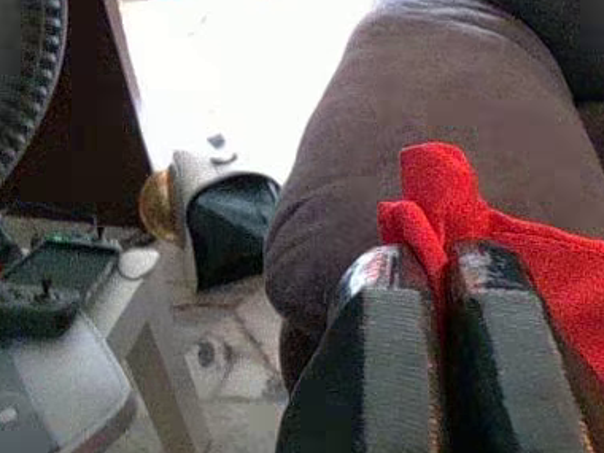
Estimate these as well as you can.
**Using depth, how far is the point at x=520, y=145 from the point at x=112, y=439? Measure in meters.**
0.408 m

**How much distance separates the camera from the point at x=112, y=439? Measure in meters.**
0.551 m

**delta depth the point at x=520, y=145 vs the point at x=464, y=331? Measure in meters.**
0.400 m

